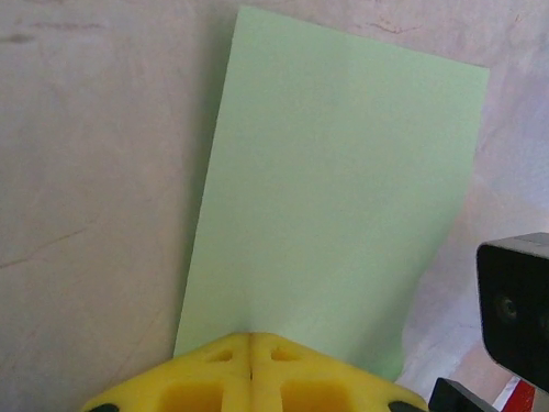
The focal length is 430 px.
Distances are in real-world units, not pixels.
Question: Give me the direct distance from the point at (254, 93) to the point at (175, 166).
Answer: 18 mm

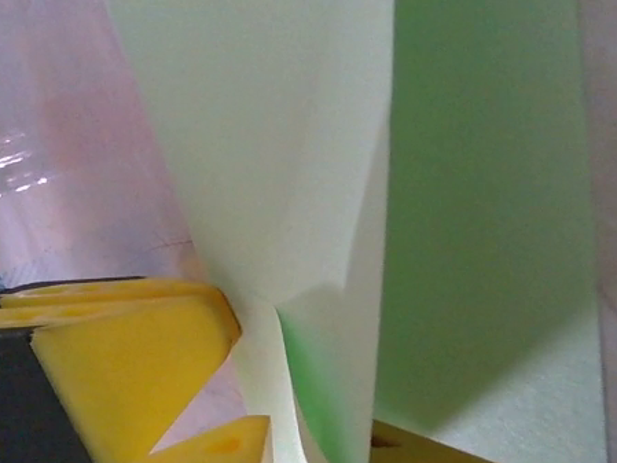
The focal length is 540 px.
Question: Give me the direct distance from the point at (426, 59) to the point at (201, 403).
Answer: 160 mm

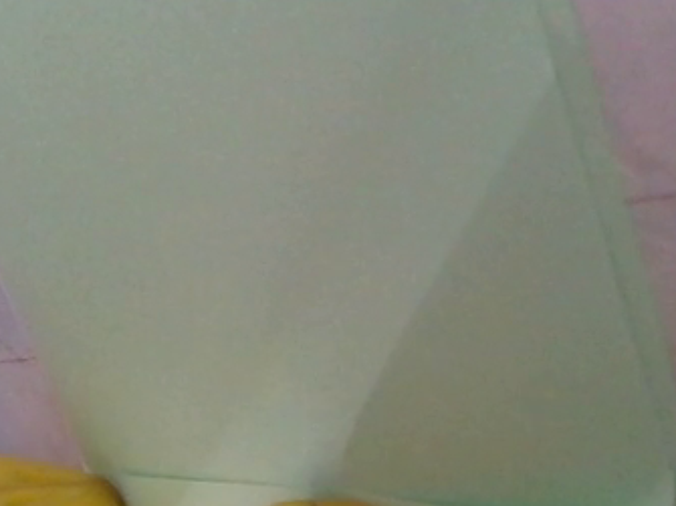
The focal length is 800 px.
Question: Give me the direct distance from the point at (444, 121) to the point at (408, 218).
Answer: 10 mm

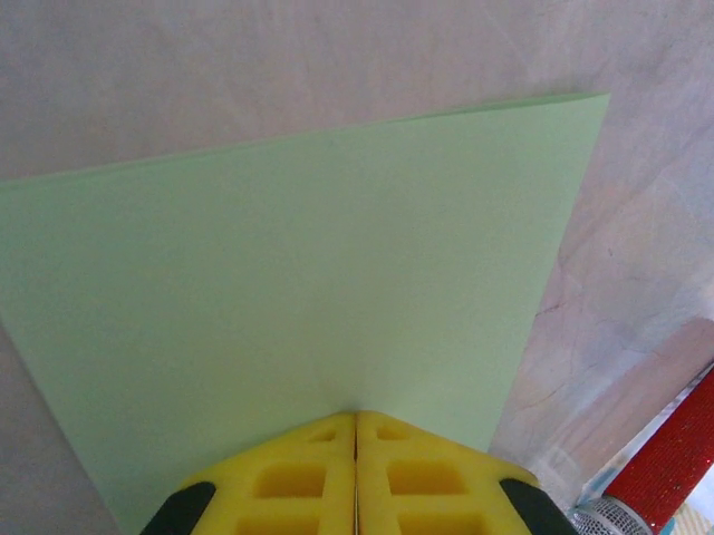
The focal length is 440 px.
Question: Give me the direct distance from the point at (682, 112) to the point at (547, 308).
Answer: 60 mm

